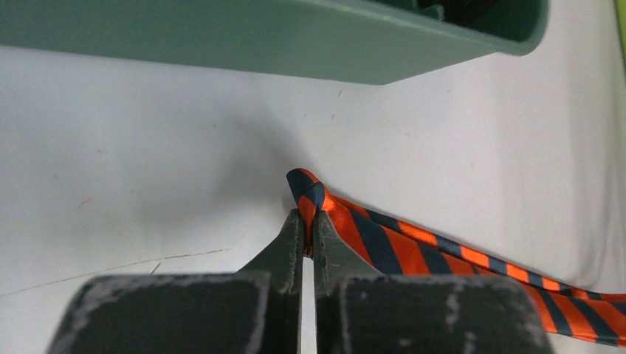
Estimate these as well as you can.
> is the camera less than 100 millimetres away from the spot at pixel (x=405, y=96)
No
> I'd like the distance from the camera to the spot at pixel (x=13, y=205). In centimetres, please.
About 11.1 centimetres
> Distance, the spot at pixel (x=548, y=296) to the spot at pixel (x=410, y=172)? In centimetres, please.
About 19.6 centimetres
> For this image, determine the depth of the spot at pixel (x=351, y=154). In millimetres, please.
About 185 millimetres
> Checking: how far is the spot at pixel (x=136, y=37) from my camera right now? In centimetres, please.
About 10.3 centimetres
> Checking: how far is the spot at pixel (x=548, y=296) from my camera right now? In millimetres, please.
About 280 millimetres
